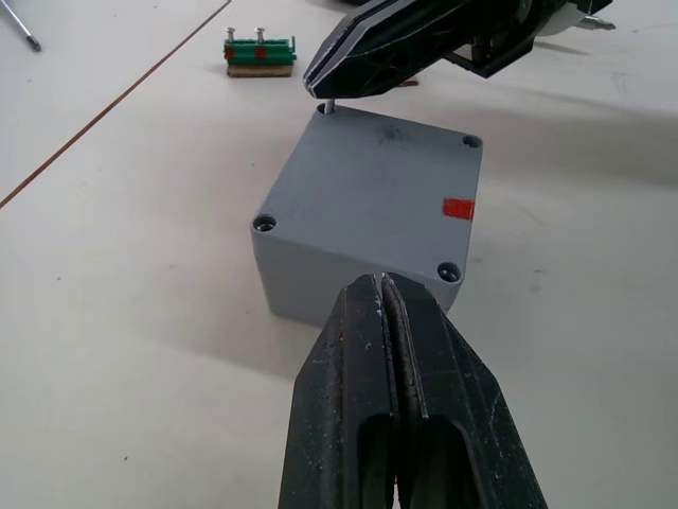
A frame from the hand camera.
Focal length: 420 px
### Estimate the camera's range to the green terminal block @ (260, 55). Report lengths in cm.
27.8 centimetres.

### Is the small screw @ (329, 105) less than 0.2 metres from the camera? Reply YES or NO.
YES

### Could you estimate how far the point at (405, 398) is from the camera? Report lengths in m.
Estimated at 0.063 metres.

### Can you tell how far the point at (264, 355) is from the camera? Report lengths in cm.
17.1 centimetres from the camera.

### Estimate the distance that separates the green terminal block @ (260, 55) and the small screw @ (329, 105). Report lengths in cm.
Around 13.5 centimetres.

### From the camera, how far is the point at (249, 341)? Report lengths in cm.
Roughly 17.4 centimetres from the viewpoint.

